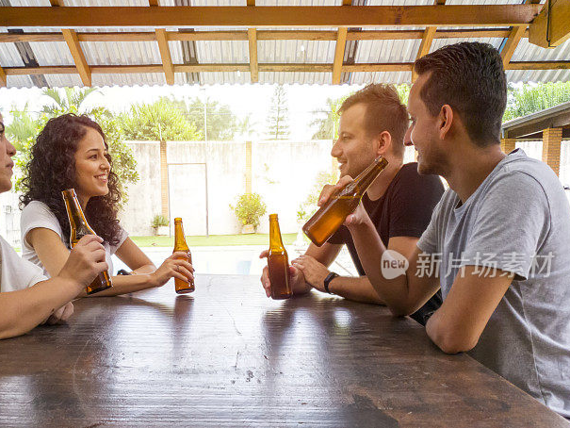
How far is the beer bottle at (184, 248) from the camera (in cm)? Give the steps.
Opposite edges: (177, 217), (184, 294)
Real size ≈ 30.3 cm
Apparent size = √((184 − 177)² + (294 − 217)²) = 77 px
Focal length ≈ 550 px
Distance from the camera = focal length × real size / apparent size = 550 × 30.3 / 77 = 216.4 cm
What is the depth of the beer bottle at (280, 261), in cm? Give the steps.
Opposite edges: (274, 213), (280, 299)
Real size ≈ 29.9 cm
Apparent size = √((280 − 274)² + (299 − 213)²) = 86 px
Distance from the camera = focal length × real size / apparent size = 550 × 29.9 / 86 = 191.2 cm
